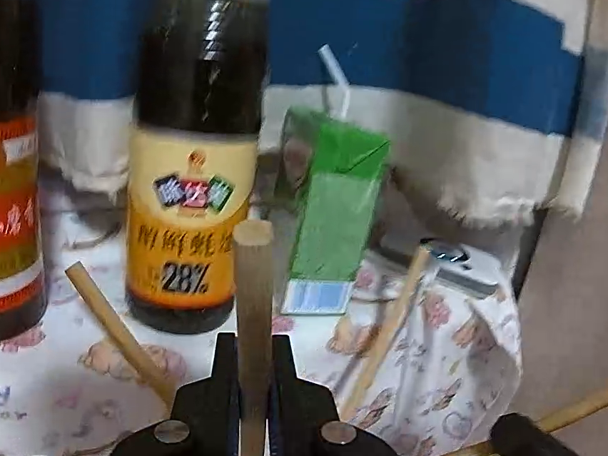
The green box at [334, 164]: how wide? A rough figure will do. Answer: About 5 cm.
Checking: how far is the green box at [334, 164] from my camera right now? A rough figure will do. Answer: About 21 cm.
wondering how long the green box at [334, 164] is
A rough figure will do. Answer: About 11 cm.
